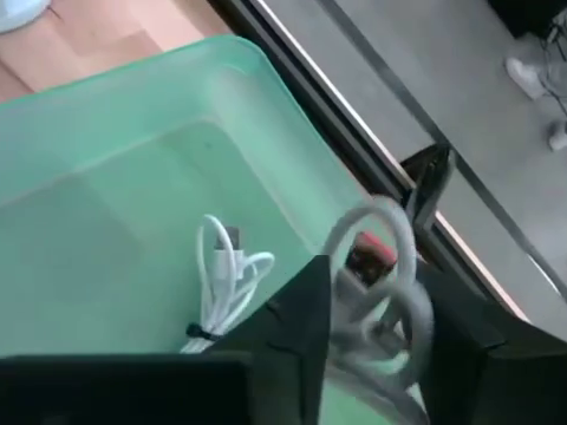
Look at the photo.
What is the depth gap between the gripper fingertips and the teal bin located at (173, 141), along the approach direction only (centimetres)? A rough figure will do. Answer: 13 centimetres along the approach axis.
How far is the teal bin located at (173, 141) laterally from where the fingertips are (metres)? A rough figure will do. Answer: 0.11 metres to the left.
